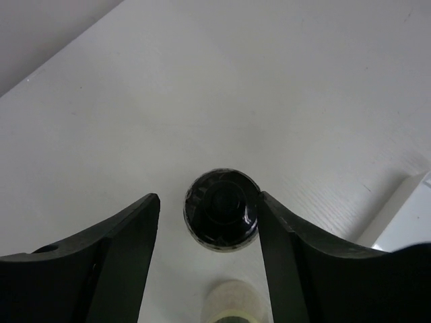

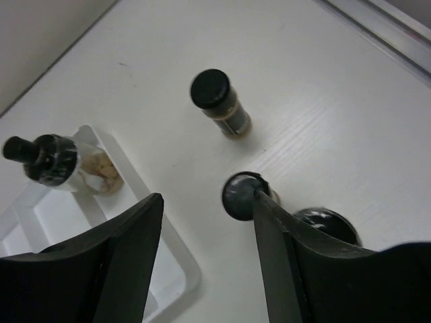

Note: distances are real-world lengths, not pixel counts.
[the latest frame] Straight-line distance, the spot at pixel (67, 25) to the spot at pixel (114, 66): 137 millimetres.
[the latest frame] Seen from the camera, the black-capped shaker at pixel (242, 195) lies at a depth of 215 millimetres.
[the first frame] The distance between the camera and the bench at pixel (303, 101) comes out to 311 millimetres.
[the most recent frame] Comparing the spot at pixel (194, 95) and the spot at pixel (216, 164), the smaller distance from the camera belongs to the spot at pixel (194, 95).
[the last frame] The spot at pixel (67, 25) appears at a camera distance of 477 millimetres.
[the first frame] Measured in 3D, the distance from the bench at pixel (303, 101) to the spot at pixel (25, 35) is 348 millimetres.
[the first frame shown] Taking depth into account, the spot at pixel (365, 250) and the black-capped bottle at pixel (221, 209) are 101 millimetres apart.
